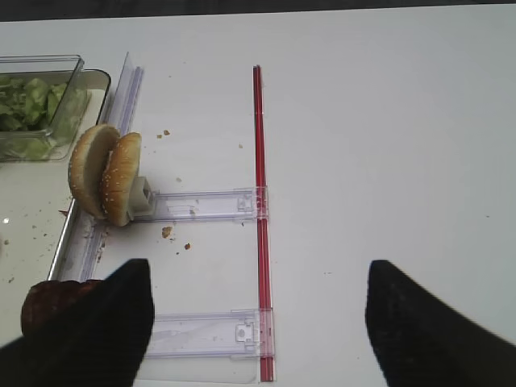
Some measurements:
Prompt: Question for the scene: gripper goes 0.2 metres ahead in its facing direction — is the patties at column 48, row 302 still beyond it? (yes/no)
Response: No

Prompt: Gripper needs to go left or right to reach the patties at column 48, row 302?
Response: left

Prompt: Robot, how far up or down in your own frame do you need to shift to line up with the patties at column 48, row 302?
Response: Offset is 0.116 metres down.

